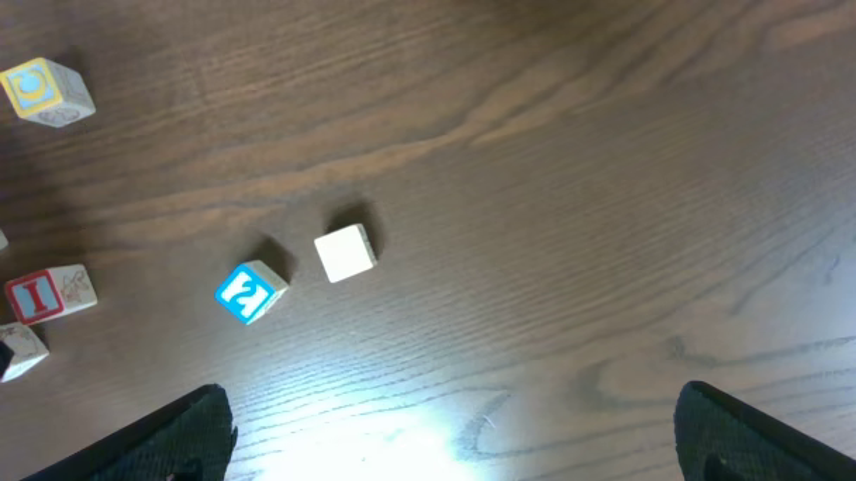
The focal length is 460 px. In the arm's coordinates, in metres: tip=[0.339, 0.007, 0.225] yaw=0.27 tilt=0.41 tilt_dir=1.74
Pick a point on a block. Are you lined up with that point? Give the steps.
Block: at (45, 86)
Going straight down, the gripper lands at: (433, 291)
Error right in the image ≈ -0.242 m
Error up in the image ≈ 0.131 m
Image right, in the arm's axes = (cos(yaw), sin(yaw)) = (cos(0.27), sin(0.27)) = (0.964, 0.267)
Image up, in the arm's axes = (-sin(yaw), cos(yaw)) = (-0.267, 0.964)
Move = error right × image right + error up × image up = -0.242 × (0.964, 0.267) + 0.131 × (-0.267, 0.964) = (-0.268, 0.062) m
Goal = tip + move = (0.339, 0.007) + (-0.268, 0.062) = (0.071, 0.069) m
Distance to move = √((-0.268)² + 0.062²) = 0.275 m
Lined up (within 0.02 m)? 0.275 ≥ 0.02, so no
